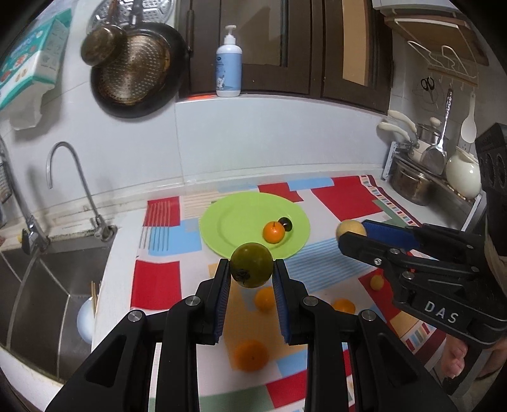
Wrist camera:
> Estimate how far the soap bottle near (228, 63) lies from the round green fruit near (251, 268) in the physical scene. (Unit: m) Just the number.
0.429
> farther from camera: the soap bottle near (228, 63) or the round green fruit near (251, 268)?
soap bottle
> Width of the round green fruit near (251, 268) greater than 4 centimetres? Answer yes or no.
no
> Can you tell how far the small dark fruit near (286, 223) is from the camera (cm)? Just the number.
37.3
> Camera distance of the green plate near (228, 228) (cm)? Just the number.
38.9
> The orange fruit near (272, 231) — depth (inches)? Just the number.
13.5
